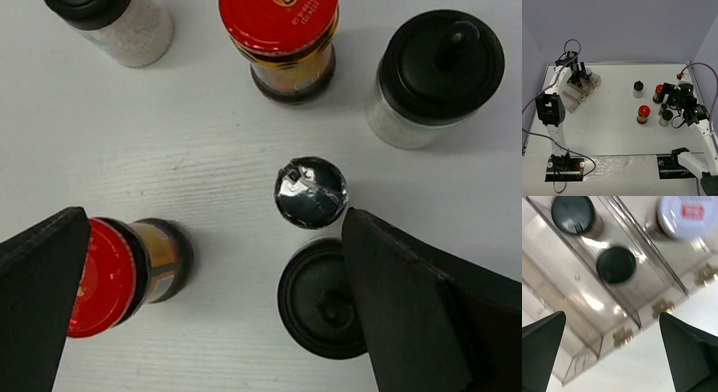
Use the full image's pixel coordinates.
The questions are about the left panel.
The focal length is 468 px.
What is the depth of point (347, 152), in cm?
36.1
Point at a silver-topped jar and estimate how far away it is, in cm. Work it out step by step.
Pixel: (312, 192)
Endpoints: (311, 156), (311, 229)
Apparent span = 229 − 156 = 73 px
Real span ≈ 4.1 cm
Distance = focal length × real span ÷ apparent span = 468 × 4.1 ÷ 73 = 26.3 cm
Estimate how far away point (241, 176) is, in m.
0.378
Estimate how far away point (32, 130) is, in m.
0.428
